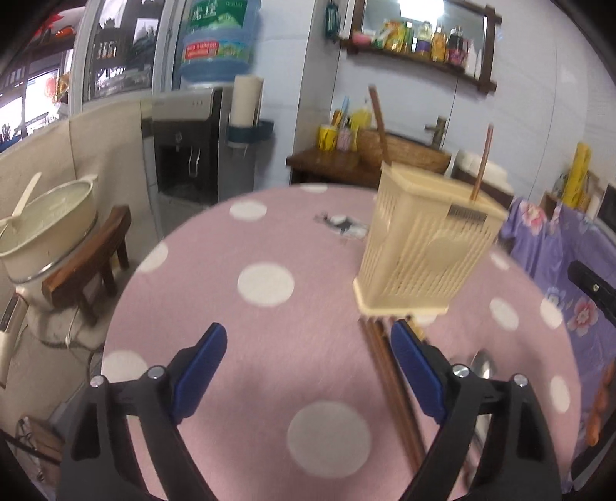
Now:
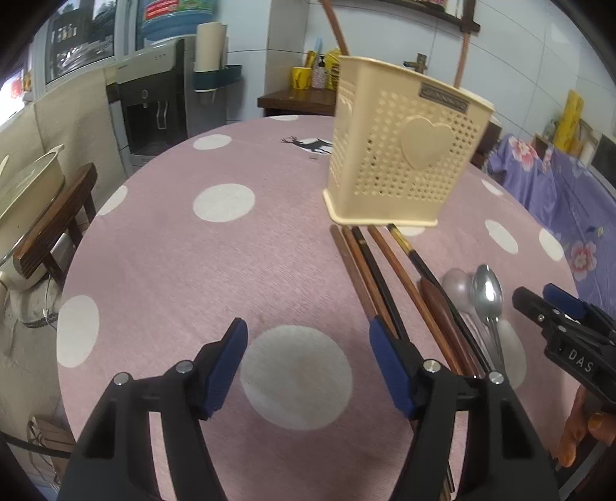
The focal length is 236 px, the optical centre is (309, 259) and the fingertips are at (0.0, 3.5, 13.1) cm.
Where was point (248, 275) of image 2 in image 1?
[291, 360]
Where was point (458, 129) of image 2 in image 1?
[473, 240]
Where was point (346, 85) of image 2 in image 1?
[385, 202]
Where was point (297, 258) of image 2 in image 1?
[331, 346]
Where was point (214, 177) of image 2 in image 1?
[253, 253]
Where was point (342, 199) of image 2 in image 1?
[371, 294]
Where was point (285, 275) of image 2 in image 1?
[322, 361]
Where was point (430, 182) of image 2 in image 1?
[446, 280]
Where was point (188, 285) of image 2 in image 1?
[237, 363]
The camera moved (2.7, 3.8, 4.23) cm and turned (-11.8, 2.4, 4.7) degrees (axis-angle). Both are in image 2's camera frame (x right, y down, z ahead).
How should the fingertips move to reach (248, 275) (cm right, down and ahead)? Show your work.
Match in image 1: (291, 360)
Lens distortion: small
Corrected for the turn = (291, 360) rotated by (11.8, -2.4, -4.7) degrees = (288, 308)
Disparity in x = 288 - 248 = 40 px
Pixels from centre = 288 - 309 = -21 px
Depth = (focal length * move right - pixels from centre * move ahead) / disparity = (236 * 2.7 - (-21) * 4.23) / 40 = (637.2 - (-88.83)) / 40 = 726.03 / 40 = 18.2 cm
Right of the camera = (x - centre x) * depth / focal length = (248 - 309) * 18.2 / 236 = -4.7 cm
Down from the camera = (y - centre y) * depth / focal length = (275 - 259) * 18.2 / 236 = 1.2 cm
From the fingertips = (right, down, depth) - fingertips = (-4.7, 1.2, 18.2) - (0.0, 3.5, 13.1) = (-4.7, -2.3, 5.1) cm
Between the fingers? no
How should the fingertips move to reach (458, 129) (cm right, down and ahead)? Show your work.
Match in image 1: (473, 240)
Lens distortion: too large to triangulate
Depth by eye ≈ 15.0 cm
Right of the camera ≈ 12.9 cm
Down from the camera ≈ -11.2 cm
From the fingertips = (right, down, depth) - fingertips = (12.9, -11.2, 15.0) - (0.0, 3.5, 13.1) = (12.9, -14.7, 1.9) cm
Between the fingers? no
